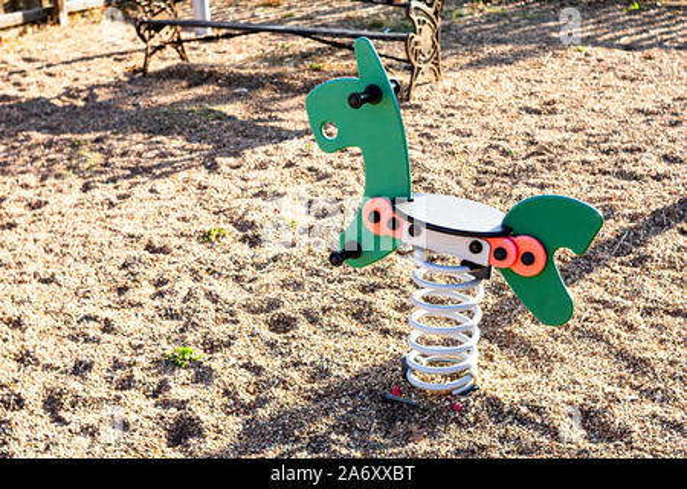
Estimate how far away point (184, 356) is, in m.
3.387
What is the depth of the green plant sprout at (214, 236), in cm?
438.3
